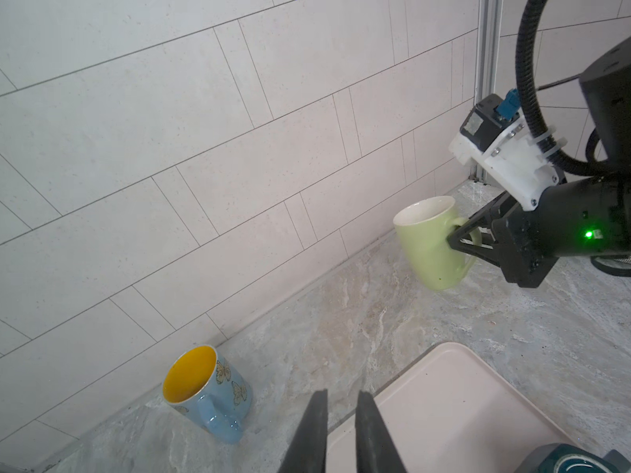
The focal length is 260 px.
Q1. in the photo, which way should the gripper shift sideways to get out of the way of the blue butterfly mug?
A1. right

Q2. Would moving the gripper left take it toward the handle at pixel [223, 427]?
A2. yes

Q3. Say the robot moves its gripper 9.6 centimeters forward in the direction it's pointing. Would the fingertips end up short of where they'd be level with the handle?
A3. yes

